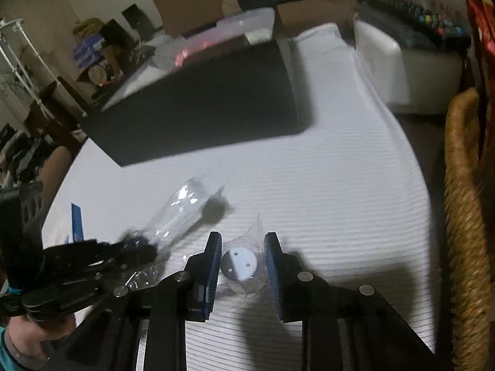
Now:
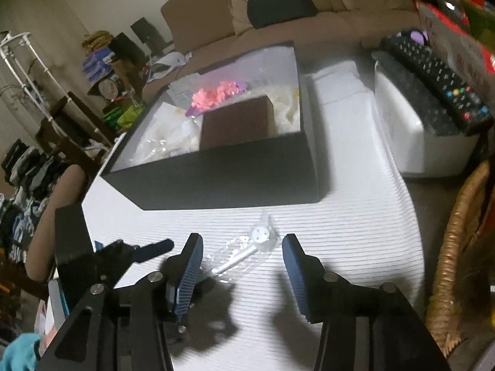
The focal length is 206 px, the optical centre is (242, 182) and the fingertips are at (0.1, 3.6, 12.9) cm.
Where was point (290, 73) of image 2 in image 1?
[268, 23]
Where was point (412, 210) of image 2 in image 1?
[405, 140]
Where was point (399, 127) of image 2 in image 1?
[378, 56]
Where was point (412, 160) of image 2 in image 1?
[395, 87]
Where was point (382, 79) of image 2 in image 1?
[359, 25]
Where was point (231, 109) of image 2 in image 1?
[210, 49]
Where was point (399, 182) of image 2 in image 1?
[386, 113]
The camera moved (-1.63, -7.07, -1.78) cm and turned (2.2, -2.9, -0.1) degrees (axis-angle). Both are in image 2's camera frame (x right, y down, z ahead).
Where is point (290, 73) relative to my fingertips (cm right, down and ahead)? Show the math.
In image 1: (268, 23)
Lens distortion: too large to triangulate
Depth by eye ≈ 27.8 cm
Right of the camera ≈ 7.3 cm
Down from the camera ≈ -16.8 cm
From the fingertips = (right, down, depth) − fingertips = (7.3, -16.8, 27.8) − (0.1, 3.6, 12.9) = (7.2, -20.4, 14.9) cm
Would the fingertips close on that exact spot? no
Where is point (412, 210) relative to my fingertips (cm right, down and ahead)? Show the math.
In image 1: (405, 140)
Lens distortion: too large to triangulate
Depth by eye ≈ 16.6 cm
Right of the camera ≈ 18.6 cm
Down from the camera ≈ 3.0 cm
From the fingertips = (right, down, depth) − fingertips = (18.6, 3.0, 16.6) − (0.1, 3.6, 12.9) = (18.5, -0.6, 3.7) cm
Would the fingertips close on that exact spot? no
